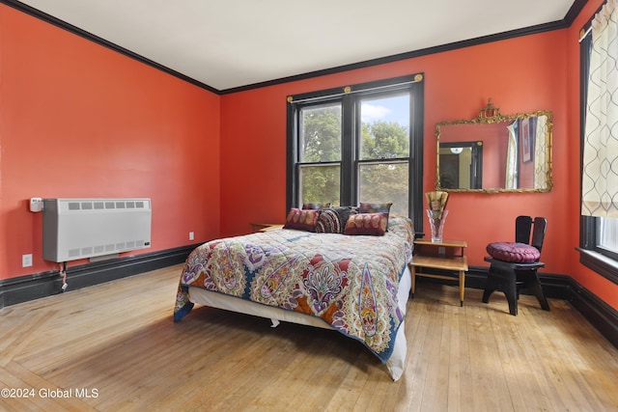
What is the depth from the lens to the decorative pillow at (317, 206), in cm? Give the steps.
Edges: (302, 205), (330, 206)
Physical span across the line of sight ≈ 36.4 cm
Span in the image = √((330 - 302)² + (206 - 205)²) = 28 px
Focal length ≈ 300 px
Distance = focal length × physical span / span in the image = 300 × 36.4 / 28 = 390.0 cm
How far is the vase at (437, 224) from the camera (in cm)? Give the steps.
Edges: (437, 210), (436, 242)
Physical span across the line of sight ≈ 34.1 cm
Span in the image = √((437 - 436)² + (242 - 210)²) = 32 px
Distance = focal length × physical span / span in the image = 300 × 34.1 / 32 = 319.7 cm
